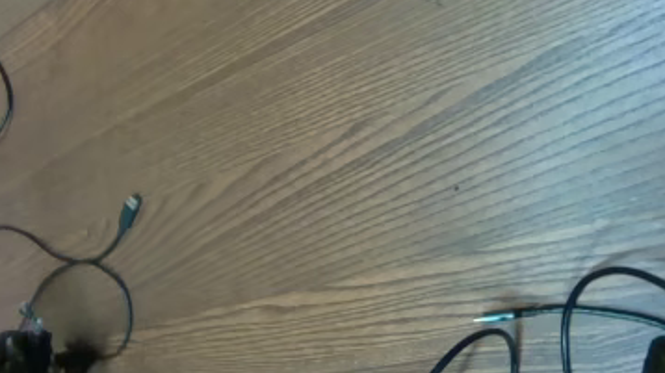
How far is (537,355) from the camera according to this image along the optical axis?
1.406 feet

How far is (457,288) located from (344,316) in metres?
0.105

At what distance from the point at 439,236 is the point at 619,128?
0.489ft

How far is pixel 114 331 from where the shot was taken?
668mm

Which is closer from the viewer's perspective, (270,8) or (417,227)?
(417,227)

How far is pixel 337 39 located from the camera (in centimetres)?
48.5

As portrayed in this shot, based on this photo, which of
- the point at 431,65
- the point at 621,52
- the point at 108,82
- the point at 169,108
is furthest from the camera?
the point at 108,82

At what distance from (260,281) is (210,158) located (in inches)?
4.86

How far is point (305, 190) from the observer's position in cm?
51.7

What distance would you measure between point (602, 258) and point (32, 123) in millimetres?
629

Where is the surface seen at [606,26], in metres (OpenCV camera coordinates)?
(0.178, -0.104, 0.379)

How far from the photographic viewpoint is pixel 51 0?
67.2 cm

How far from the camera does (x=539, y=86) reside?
0.406 metres

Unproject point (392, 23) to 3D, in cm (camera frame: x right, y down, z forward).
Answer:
(4.7, -12.7, 45.7)

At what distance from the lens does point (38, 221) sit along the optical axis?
722mm

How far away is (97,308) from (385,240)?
37.1 cm

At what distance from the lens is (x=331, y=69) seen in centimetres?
49.1

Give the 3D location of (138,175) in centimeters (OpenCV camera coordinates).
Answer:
(-19.8, -1.2, 62.4)

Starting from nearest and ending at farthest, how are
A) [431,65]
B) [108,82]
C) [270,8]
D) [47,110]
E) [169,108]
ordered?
[431,65] < [270,8] < [169,108] < [108,82] < [47,110]

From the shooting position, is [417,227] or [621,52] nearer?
[621,52]

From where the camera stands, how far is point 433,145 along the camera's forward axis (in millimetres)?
451

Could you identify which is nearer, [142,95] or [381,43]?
[381,43]

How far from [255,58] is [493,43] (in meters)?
0.214
